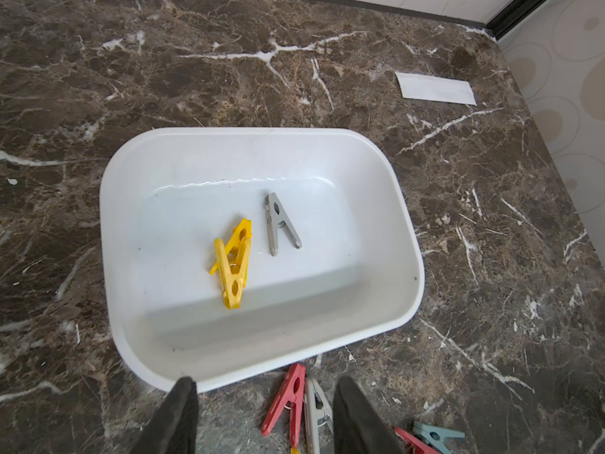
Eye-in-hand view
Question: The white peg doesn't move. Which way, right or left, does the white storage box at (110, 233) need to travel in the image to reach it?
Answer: Right.

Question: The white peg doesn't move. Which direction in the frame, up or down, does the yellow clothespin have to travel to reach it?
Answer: Down.

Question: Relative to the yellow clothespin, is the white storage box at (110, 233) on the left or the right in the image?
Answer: Left.

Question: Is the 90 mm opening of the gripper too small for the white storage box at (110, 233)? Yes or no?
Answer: Yes.

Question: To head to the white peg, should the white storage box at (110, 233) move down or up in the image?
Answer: Down.

